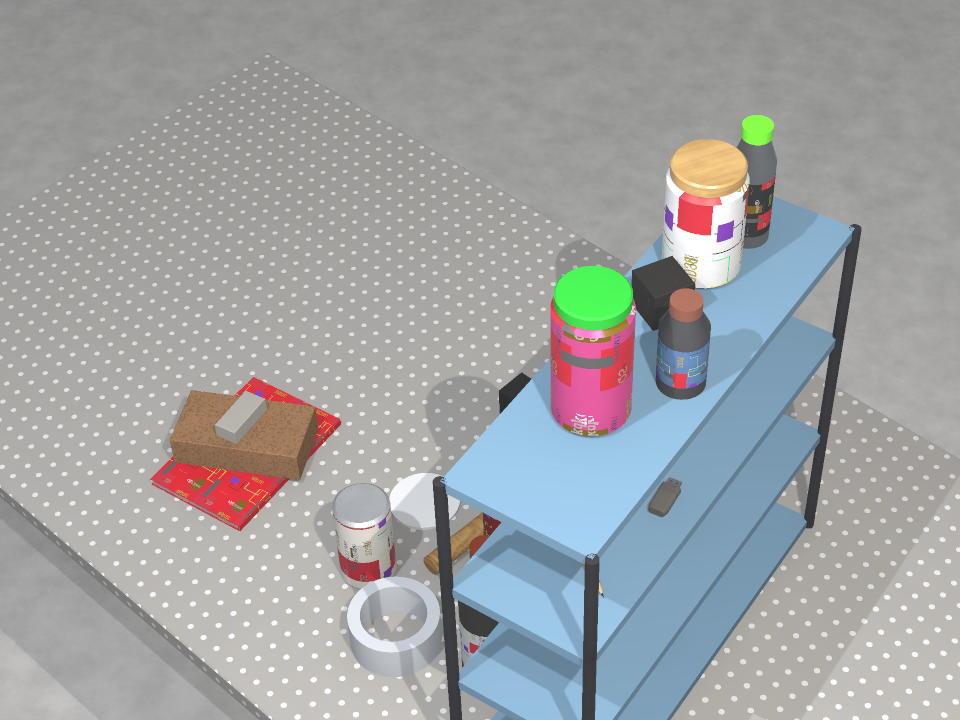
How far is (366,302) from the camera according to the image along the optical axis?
8.078 feet

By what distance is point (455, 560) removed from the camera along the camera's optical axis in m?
2.151

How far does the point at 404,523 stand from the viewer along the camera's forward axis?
2.187m

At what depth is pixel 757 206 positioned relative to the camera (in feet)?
5.831

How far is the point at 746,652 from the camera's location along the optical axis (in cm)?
204.8

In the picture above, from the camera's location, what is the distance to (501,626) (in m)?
1.880

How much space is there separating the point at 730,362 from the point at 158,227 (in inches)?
44.50

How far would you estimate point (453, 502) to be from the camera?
220.8 cm

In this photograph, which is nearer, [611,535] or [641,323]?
[611,535]

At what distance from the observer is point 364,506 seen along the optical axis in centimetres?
205.5

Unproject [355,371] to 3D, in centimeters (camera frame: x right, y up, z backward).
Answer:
(-16.2, -1.5, -237.2)

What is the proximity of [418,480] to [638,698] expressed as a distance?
411 millimetres

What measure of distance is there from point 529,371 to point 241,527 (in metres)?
0.434

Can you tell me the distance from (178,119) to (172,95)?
4.388 ft

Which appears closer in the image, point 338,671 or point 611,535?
point 611,535

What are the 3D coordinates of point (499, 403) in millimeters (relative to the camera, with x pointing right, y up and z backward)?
(25, -55, -2300)

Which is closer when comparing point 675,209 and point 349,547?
point 675,209
